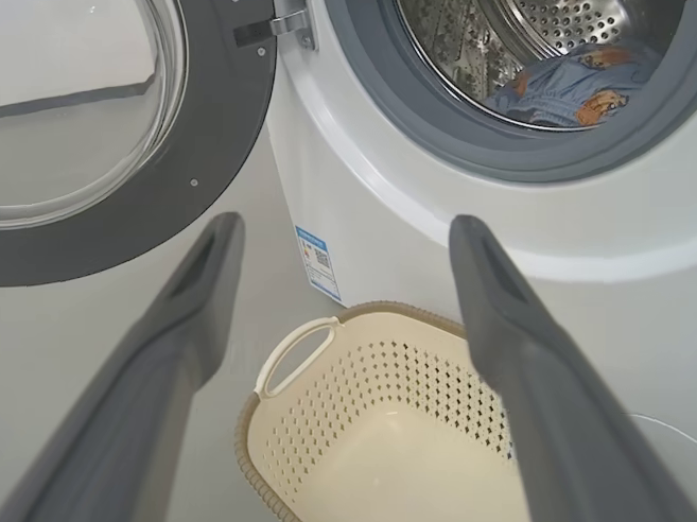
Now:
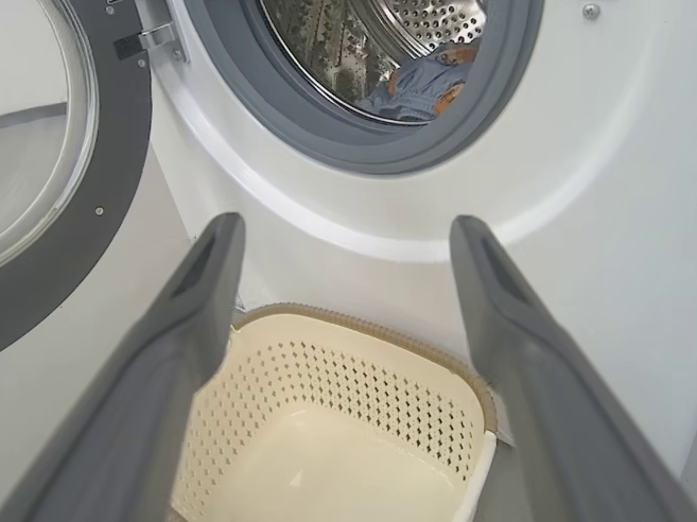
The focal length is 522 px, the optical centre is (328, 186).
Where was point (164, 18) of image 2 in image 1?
[299, 5]
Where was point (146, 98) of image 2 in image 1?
[264, 84]
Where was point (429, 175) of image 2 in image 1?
[574, 189]
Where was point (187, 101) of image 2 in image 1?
[311, 90]
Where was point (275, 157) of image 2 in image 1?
[397, 153]
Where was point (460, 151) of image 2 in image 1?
[619, 166]
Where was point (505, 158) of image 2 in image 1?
[674, 179]
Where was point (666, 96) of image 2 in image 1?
out of view
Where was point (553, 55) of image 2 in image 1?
out of view
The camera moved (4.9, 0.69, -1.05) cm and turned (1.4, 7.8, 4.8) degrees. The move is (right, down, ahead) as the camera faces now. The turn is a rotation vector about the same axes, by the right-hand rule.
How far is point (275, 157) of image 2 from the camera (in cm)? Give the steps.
Match in image 1: (397, 153)
Lens distortion: small
Without the rotation = (397, 153) rotated by (-1.4, -7.8, -4.8) degrees = (323, 163)
Parallax in x = 323 - 275 = 48 px
Pixels from centre = 323 - 328 = -5 px
Depth = (focal length * move right - pixels from centre * move ahead) / parallax = (522 * 4.9 - (-5) * (-1.05)) / 48 = (2557.8 - 5.25) / 48 = 2552.55 / 48 = 53.2 cm
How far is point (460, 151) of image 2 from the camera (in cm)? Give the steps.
Match in image 1: (619, 166)
Lens distortion: small
Without the rotation = (619, 166) rotated by (-1.4, -7.8, -4.8) degrees = (530, 160)
Parallax in x = 530 - 460 = 70 px
Pixels from centre = 530 - 328 = 202 px
Depth = (focal length * move right - pixels from centre * move ahead) / parallax = (522 * 4.9 - 202 * (-1.05)) / 70 = (2557.8 - (-212.1)) / 70 = 2769.9 / 70 = 39.6 cm
